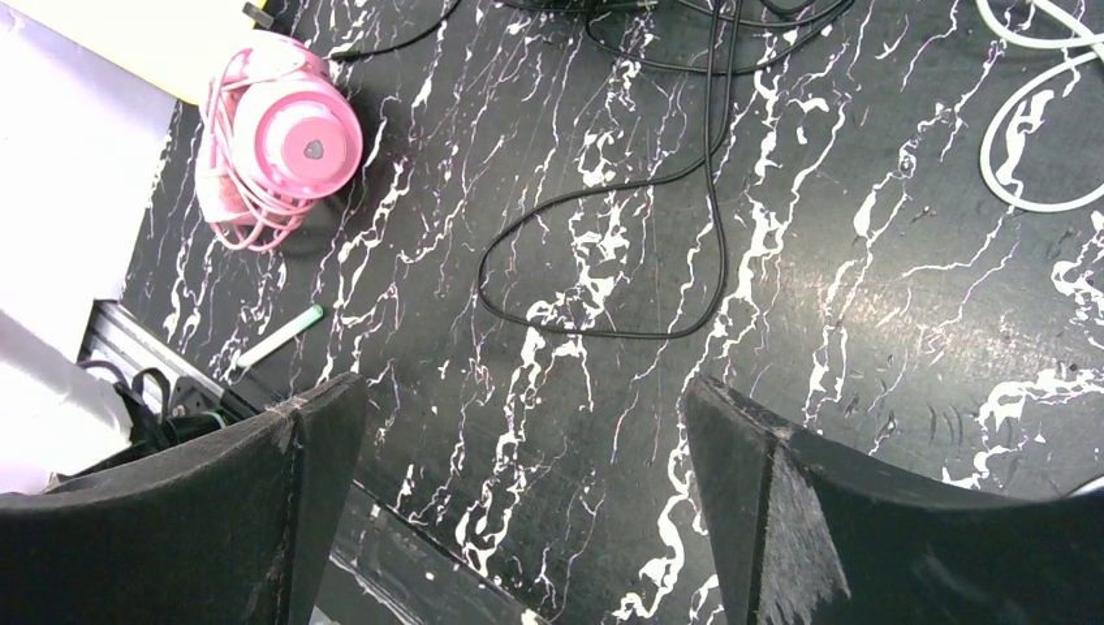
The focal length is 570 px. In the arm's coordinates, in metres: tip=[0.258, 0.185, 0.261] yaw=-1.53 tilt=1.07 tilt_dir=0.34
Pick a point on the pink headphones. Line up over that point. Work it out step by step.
Pink headphones: pixel (287, 150)
Going straight down, the gripper lands at: (719, 385)
Offset right in the picture ≈ -0.319 m
Offset up in the picture ≈ 0.194 m
Picture right, in the arm's axes = (cos(yaw), sin(yaw)) = (cos(-1.53), sin(-1.53)) = (0.041, -0.999)
Picture up, in the arm's axes = (-sin(yaw), cos(yaw)) = (0.999, 0.041)
Move = offset right * picture right + offset up * picture up = -0.319 * (0.041, -0.999) + 0.194 * (0.999, 0.041) = (0.181, 0.327) m
New position = tip + move = (0.258, 0.185) + (0.181, 0.327) = (0.439, 0.512) m
Distance to move = sqrt(0.181^2 + 0.327^2) = 0.374 m
Lined up before moving (within 0.02 m)? 0.374 >= 0.02, so no
